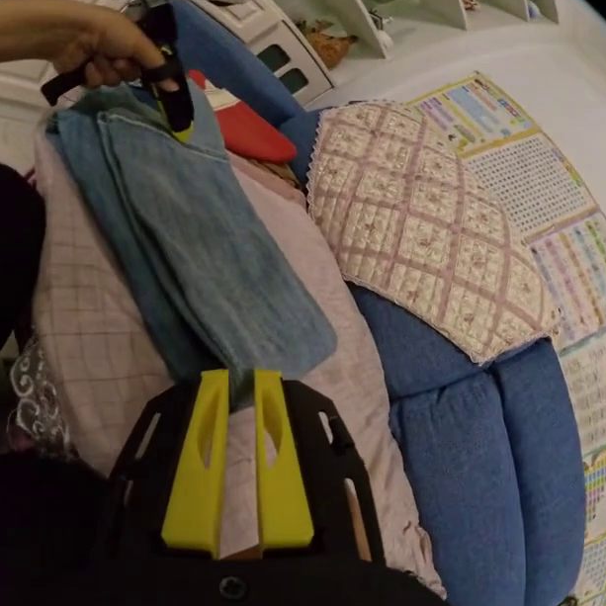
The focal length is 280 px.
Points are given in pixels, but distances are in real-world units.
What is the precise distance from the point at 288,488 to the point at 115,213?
0.26 m

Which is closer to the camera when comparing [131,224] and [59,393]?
[59,393]

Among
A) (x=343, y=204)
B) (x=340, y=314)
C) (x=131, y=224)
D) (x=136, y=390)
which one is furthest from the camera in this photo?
(x=343, y=204)

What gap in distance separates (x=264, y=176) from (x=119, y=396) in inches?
26.38

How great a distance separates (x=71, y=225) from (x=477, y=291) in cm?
81.4

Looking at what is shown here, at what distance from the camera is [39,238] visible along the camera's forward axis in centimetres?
15.6

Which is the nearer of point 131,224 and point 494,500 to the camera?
point 131,224

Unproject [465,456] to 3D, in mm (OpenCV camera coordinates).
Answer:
(414, 337, 555)

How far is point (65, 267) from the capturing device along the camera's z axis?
165mm

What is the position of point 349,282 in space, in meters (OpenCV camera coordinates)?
(0.127, -0.059, 0.777)

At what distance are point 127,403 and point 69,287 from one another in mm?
99

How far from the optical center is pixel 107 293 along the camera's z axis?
0.19m

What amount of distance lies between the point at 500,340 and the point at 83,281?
2.798 feet

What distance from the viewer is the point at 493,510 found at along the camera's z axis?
501 mm

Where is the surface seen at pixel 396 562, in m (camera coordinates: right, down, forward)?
(0.221, 0.494, 0.385)

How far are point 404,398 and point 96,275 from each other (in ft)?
2.38

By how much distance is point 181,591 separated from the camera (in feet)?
0.09

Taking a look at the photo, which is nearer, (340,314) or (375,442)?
(375,442)

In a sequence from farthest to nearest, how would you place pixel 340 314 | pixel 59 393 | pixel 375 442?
pixel 340 314 > pixel 375 442 > pixel 59 393

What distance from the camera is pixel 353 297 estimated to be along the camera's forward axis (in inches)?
30.21

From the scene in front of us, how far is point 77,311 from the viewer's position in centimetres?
15.9

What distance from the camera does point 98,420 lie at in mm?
138

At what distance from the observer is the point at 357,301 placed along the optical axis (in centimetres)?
76.0
